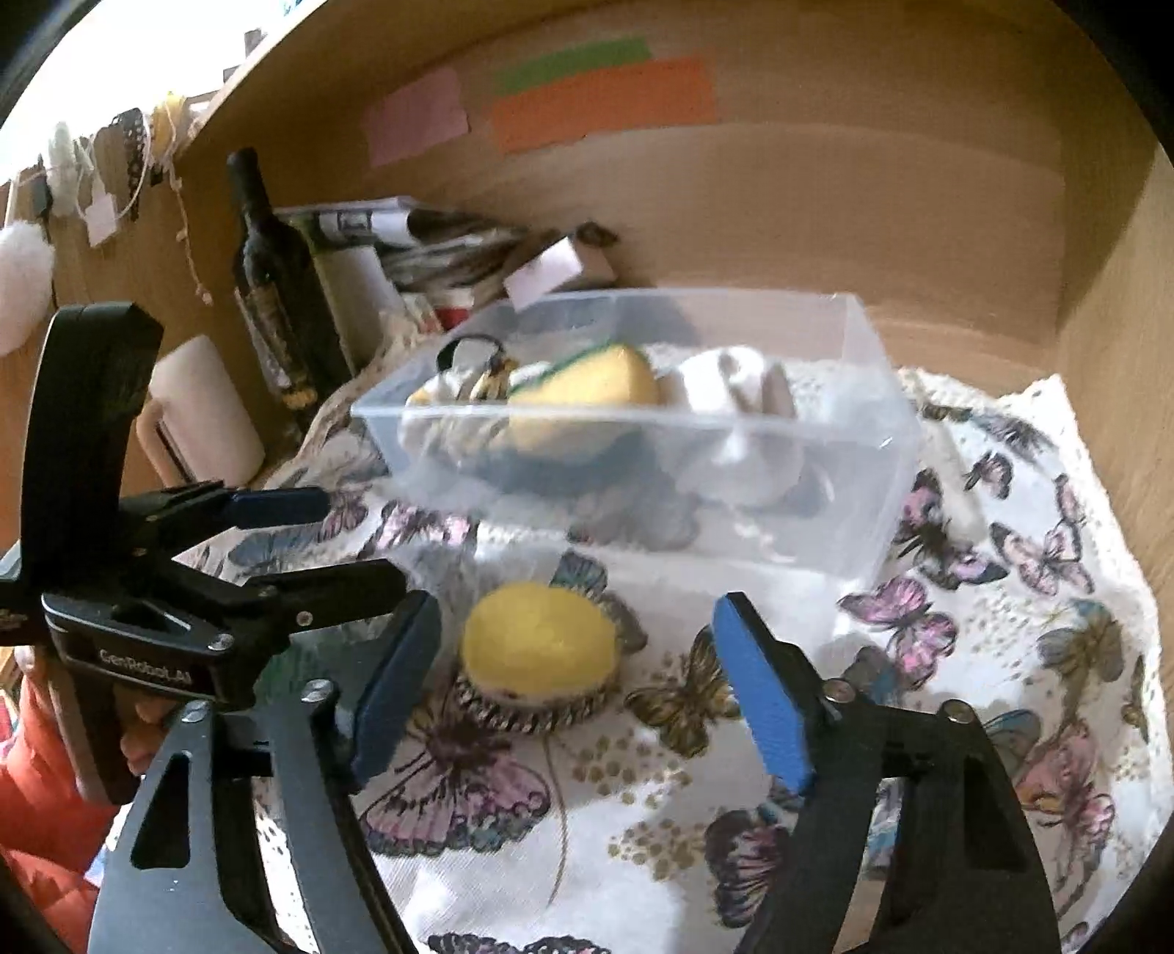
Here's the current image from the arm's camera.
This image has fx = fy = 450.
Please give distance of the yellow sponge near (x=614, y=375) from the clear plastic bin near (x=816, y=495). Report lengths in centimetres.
8.8
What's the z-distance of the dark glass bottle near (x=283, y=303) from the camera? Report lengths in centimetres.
29.0
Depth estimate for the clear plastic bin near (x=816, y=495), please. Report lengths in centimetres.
14.7
